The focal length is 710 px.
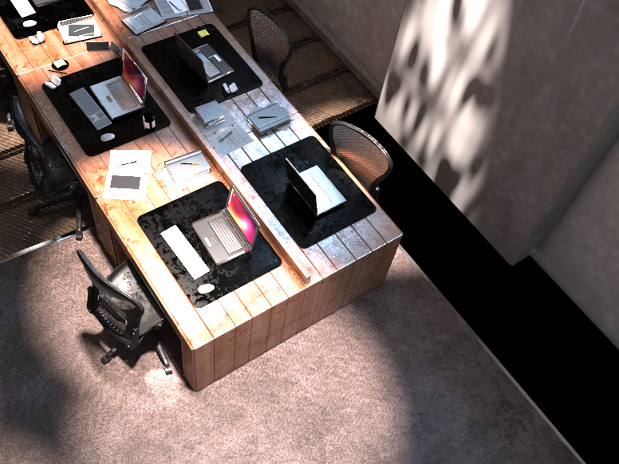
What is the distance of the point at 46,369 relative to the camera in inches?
198

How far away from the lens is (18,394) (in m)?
4.92

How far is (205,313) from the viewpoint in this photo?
4.61 meters

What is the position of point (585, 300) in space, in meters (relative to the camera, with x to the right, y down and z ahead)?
(2.26, 0.56, 5.74)

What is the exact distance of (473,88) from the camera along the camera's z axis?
17.4 ft

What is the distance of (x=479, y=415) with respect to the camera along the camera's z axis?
5201 millimetres

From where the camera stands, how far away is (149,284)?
4698mm

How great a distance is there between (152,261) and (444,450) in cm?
245

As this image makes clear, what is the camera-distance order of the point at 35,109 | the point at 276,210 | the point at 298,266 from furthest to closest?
the point at 35,109
the point at 276,210
the point at 298,266

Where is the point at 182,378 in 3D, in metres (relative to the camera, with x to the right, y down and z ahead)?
(-0.92, 1.05, 5.11)

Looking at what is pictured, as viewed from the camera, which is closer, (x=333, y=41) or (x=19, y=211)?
(x=19, y=211)

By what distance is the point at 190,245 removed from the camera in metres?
4.85

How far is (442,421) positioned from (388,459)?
51 cm

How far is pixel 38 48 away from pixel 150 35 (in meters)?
0.89

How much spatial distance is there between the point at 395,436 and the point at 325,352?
80cm

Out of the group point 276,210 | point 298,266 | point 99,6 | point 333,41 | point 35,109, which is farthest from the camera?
point 333,41

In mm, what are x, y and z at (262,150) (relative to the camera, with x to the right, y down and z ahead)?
(-357, -626, 5429)

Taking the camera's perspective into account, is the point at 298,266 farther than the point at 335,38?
No

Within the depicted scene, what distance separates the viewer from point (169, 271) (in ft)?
15.6

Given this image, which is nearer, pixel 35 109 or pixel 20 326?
pixel 20 326

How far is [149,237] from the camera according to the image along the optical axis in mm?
4874

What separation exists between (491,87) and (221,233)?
7.29 feet

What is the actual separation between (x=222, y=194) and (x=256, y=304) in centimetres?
93
